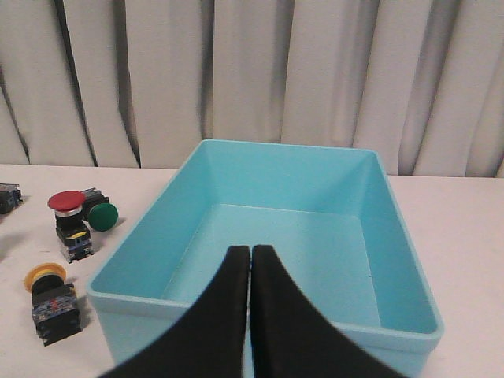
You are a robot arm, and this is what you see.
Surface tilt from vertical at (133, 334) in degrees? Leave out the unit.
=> 5
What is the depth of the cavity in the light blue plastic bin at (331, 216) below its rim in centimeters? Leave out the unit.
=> 10.0
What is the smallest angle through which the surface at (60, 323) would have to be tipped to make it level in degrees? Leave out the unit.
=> 89
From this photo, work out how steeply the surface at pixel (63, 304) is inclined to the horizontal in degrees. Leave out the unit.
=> 9
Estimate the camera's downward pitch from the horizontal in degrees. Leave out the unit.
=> 27
